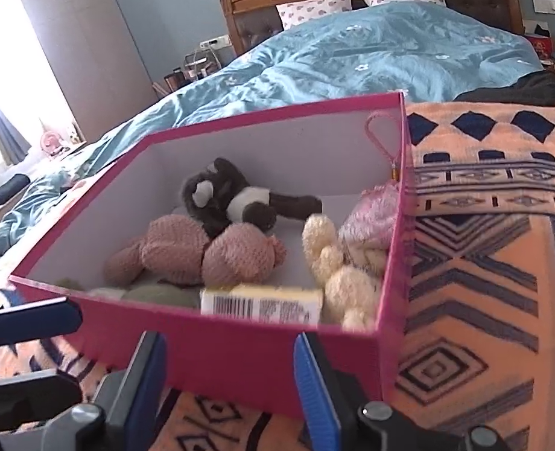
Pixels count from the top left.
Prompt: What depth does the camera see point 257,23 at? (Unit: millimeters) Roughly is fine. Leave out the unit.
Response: 2072

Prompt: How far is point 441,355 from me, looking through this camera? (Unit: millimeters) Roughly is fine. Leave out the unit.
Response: 214

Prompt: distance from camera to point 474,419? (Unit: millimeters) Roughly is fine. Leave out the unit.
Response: 174

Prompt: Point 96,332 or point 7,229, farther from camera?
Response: point 7,229

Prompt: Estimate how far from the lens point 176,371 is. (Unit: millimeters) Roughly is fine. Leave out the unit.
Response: 220

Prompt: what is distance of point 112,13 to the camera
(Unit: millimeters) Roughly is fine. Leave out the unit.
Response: 2365

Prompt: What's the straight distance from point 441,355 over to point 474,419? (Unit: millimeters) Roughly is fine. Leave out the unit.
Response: 50

